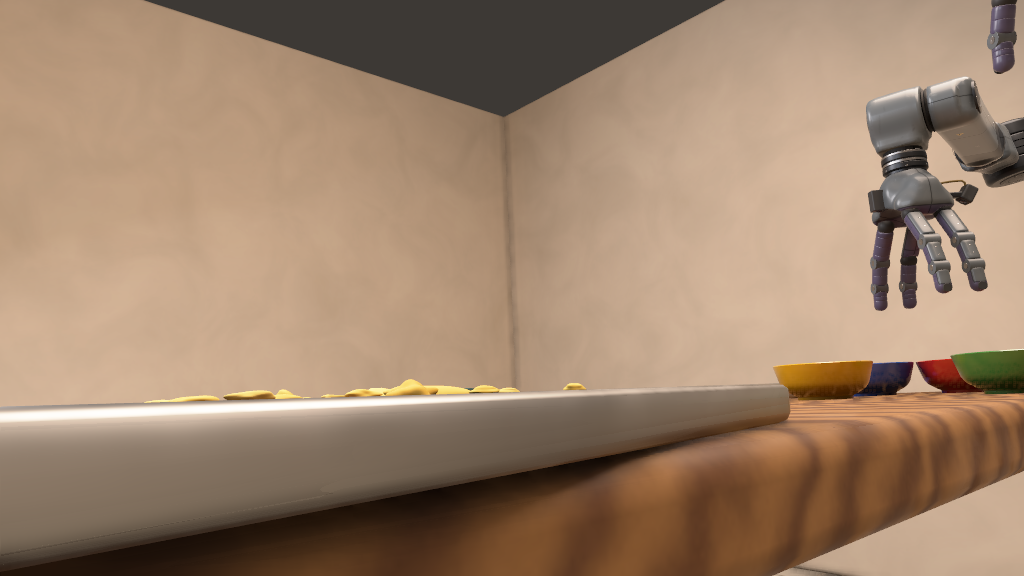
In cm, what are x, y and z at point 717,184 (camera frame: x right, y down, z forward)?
(97.5, -49.1, 315.7)

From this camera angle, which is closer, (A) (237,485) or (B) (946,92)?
(A) (237,485)

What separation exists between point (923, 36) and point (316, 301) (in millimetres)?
2859

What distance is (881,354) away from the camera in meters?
2.56

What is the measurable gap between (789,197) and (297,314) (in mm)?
2342

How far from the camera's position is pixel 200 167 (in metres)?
3.06

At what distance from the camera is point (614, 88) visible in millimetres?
3695

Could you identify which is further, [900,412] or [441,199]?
[441,199]

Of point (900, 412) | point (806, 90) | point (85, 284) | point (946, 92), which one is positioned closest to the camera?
point (900, 412)

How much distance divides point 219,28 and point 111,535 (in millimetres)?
3657

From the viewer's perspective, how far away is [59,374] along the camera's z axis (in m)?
2.58

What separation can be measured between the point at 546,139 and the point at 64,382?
2770mm

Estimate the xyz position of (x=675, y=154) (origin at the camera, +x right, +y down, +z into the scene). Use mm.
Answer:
(824, -673, 3352)

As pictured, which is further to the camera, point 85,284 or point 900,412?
point 85,284

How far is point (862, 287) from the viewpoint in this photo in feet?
8.63

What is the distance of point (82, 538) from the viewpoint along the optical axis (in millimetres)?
77

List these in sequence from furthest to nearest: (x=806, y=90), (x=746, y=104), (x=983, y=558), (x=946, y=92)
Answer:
(x=746, y=104)
(x=806, y=90)
(x=983, y=558)
(x=946, y=92)

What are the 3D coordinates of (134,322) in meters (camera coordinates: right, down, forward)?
(-1.578, 0.144, 2.781)

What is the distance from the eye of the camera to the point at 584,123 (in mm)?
3848

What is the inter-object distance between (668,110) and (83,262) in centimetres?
275.4

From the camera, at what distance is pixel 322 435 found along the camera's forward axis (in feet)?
0.34

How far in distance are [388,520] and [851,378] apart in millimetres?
815

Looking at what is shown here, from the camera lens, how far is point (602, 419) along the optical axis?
0.17 metres
